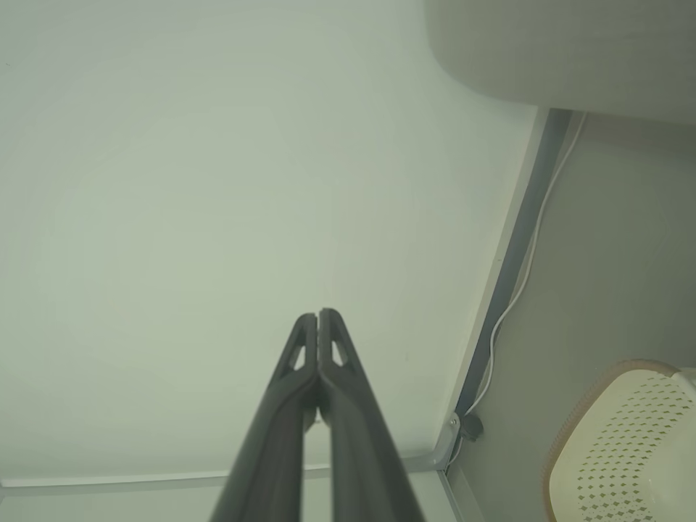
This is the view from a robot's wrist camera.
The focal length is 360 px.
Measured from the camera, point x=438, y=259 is 77.9 cm away.
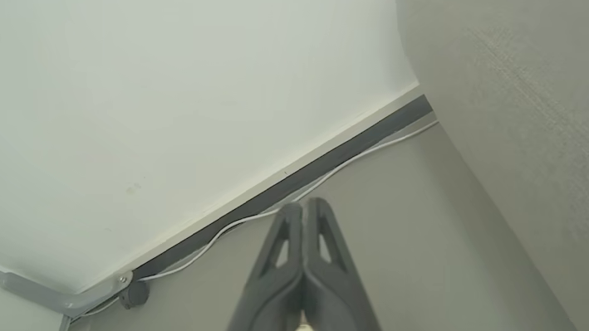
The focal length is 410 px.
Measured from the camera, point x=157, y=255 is 95.6 cm away.
